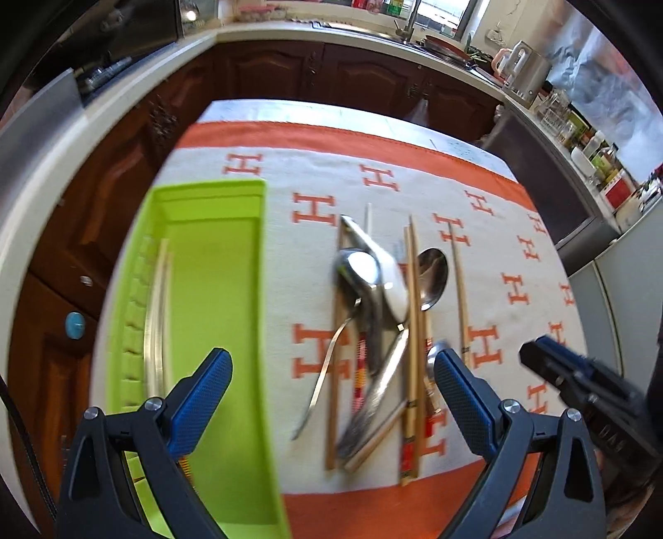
> Guess how far the green tray at (215, 256) is from the lens.
around 0.220 m
> What distance separates the spot at (234, 133) from the camera?
around 0.312 m
> Relative to the camera, is the spot at (451, 120) nearer than the spot at (416, 80)?
no
> please estimate depth for the spot at (435, 250)
around 0.238 m
> How far does the green tray at (215, 256) sit from the spot at (234, 133)?
around 0.219 m
> The spot at (323, 447) or the spot at (420, 83): which one is nearer the camera?
the spot at (323, 447)
> Give the depth of the spot at (220, 144) relative to the camera.
around 0.297 m
